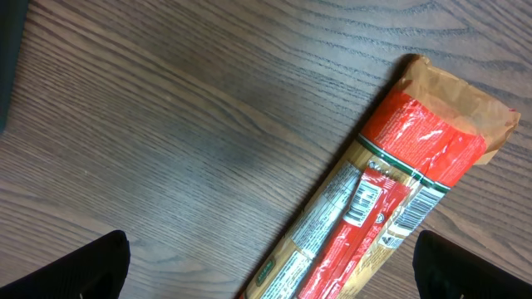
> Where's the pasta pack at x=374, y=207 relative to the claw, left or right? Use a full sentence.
Relative to the end effector, the pasta pack at x=374, y=207 falls on the right.
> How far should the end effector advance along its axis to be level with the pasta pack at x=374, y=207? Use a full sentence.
In the pointing direction, the distance still to close between the jaws and the pasta pack at x=374, y=207 is 0.084 metres.
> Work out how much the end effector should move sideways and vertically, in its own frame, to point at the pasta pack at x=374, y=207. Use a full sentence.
In the tool frame, pointing the fingers straight at the pasta pack at x=374, y=207 calls for a shift of 0.077 metres right and 0.048 metres down.
